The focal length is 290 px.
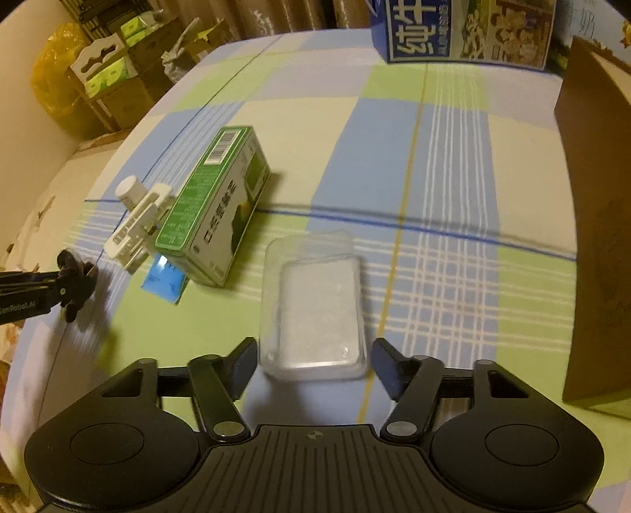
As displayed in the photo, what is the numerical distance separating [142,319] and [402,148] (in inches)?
10.46

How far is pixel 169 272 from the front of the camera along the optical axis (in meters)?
0.223

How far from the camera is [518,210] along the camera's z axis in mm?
191

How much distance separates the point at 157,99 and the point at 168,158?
0.892 meters

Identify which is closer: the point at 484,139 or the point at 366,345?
the point at 366,345

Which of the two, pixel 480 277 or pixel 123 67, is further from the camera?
pixel 123 67

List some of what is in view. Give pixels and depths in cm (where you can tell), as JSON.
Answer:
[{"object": "brown cardboard box", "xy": [600, 221]}, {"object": "green box", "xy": [215, 209], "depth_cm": 18.5}, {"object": "clear plastic container", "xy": [316, 306]}]

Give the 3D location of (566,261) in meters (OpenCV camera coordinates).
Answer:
(0.193, -0.009, 0.164)

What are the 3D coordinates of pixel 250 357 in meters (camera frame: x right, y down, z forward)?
(-0.027, 0.037, 0.125)

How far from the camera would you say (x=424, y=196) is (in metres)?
0.212

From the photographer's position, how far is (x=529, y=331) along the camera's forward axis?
5.96 inches

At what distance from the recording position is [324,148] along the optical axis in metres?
0.256

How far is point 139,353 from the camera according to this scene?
7.73 inches

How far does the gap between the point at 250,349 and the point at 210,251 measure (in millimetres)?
87

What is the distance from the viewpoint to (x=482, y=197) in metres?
0.202

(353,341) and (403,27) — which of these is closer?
(353,341)

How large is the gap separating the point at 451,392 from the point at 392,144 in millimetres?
225

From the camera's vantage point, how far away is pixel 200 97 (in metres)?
0.370
